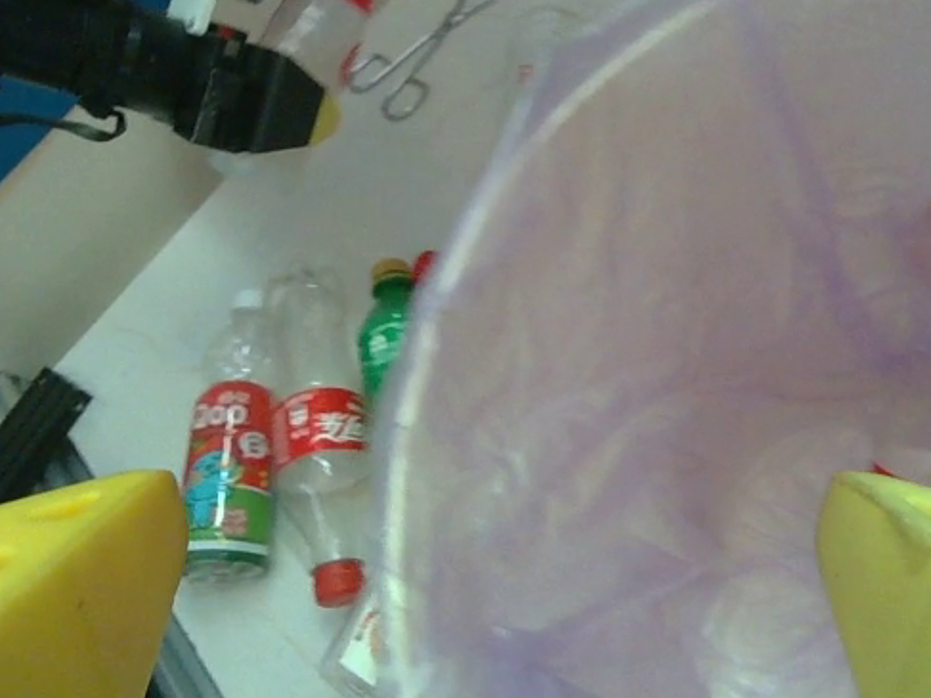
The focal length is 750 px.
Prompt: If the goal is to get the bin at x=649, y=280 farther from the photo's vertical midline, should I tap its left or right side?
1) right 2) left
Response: 2) left

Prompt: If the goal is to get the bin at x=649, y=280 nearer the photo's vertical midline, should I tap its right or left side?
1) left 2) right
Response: 2) right

